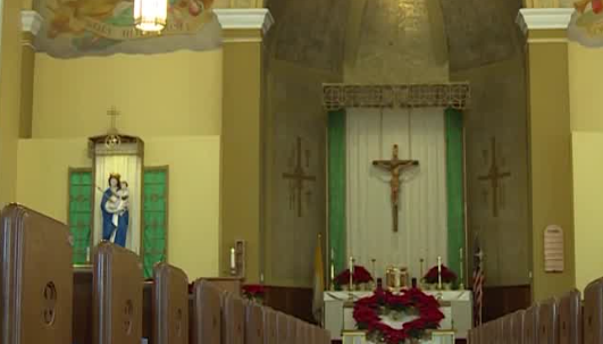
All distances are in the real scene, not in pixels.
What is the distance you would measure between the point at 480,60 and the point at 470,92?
49 centimetres

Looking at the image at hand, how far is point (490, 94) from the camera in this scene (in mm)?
16964

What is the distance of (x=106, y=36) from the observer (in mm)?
15311

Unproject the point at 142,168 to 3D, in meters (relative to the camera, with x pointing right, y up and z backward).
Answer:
(-1.97, 0.04, -14.61)

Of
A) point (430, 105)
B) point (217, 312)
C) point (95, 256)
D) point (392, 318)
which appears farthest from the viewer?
point (430, 105)

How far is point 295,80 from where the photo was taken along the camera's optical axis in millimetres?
16868

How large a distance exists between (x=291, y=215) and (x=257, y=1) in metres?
3.20

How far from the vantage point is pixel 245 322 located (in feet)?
21.0

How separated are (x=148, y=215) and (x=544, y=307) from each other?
28.3ft

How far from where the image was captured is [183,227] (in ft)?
47.7

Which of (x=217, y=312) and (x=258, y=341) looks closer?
(x=217, y=312)

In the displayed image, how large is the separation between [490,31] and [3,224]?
14549mm

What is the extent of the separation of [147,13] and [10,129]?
4892mm

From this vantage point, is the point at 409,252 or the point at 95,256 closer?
the point at 95,256

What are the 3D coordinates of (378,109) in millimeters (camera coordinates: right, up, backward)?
(1124, 909, -17173)

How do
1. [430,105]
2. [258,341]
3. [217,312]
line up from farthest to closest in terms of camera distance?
[430,105], [258,341], [217,312]

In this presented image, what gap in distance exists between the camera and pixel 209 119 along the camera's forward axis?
15080mm

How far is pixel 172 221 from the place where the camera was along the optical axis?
1453 centimetres

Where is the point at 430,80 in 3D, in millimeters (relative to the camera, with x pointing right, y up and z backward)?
(1912, 1358, -17422)

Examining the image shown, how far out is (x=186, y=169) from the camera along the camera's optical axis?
14632 millimetres

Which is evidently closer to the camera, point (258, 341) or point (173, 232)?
point (258, 341)

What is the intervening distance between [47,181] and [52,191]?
0.15m

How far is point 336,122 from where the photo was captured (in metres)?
17.1
